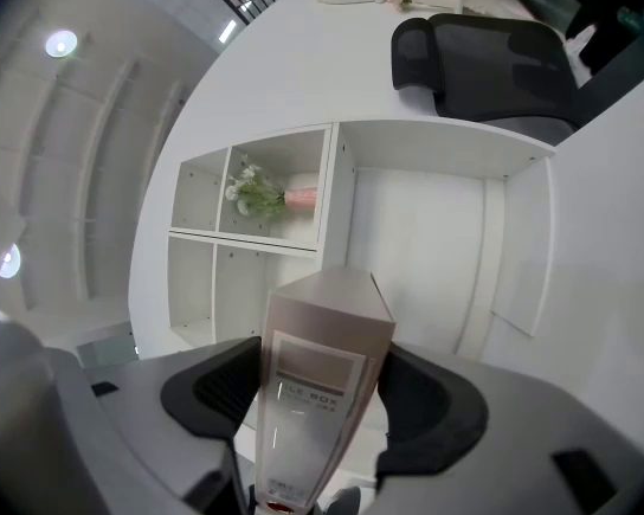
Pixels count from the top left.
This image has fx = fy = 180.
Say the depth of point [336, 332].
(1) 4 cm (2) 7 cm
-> 2
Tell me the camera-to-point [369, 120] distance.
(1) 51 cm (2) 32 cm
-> 2
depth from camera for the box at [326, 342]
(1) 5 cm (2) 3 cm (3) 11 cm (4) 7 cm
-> 4
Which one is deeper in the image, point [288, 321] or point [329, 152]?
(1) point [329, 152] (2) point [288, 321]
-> 1
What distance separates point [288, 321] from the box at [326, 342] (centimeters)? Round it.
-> 2 cm
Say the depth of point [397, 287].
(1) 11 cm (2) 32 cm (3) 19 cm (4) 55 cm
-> 4
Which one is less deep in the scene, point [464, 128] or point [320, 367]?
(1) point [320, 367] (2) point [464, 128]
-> 1
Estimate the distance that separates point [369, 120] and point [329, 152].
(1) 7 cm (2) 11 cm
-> 2
